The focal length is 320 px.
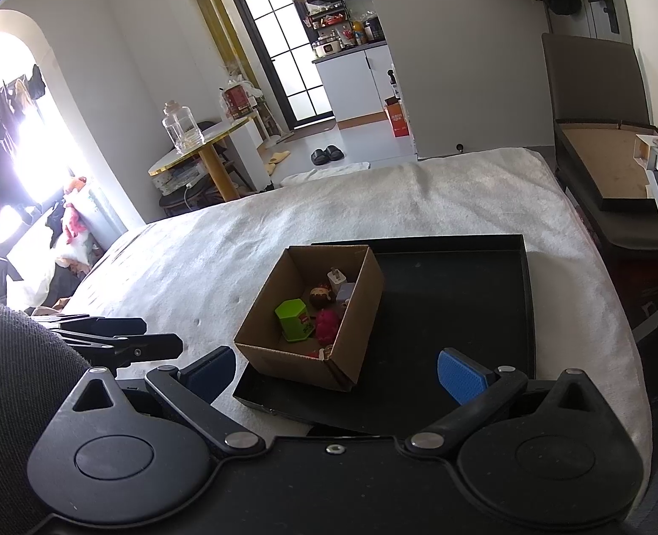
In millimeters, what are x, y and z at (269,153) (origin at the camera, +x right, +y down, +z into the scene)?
(-594, -1136, 2954)

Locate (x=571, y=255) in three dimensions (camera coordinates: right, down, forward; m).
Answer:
(0.397, -0.021, 0.404)

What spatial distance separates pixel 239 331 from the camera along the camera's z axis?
414 mm

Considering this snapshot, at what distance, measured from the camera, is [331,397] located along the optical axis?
39.7 centimetres

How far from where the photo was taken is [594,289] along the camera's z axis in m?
0.341

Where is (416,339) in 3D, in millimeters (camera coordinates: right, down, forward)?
(121, 99, 420)

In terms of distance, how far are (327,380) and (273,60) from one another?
347.7cm

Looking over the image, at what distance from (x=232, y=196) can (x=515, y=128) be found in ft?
5.035

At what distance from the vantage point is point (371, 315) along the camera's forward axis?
0.434 metres

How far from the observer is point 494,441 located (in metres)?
0.052

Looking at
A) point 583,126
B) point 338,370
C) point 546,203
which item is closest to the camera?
point 338,370

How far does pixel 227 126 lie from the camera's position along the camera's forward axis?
3.780ft

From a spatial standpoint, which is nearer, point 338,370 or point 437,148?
point 338,370

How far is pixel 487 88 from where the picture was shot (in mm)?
1293

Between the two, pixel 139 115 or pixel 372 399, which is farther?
pixel 139 115

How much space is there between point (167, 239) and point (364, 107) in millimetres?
2275

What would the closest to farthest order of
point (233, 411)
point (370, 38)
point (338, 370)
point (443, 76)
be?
point (338, 370)
point (233, 411)
point (443, 76)
point (370, 38)

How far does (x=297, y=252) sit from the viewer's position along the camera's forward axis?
513mm

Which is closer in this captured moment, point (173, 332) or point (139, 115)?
point (173, 332)

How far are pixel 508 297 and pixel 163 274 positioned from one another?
88.8 cm

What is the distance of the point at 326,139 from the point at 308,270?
2.487 metres

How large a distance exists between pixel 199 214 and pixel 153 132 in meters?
1.091

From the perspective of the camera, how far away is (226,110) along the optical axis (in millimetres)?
1179
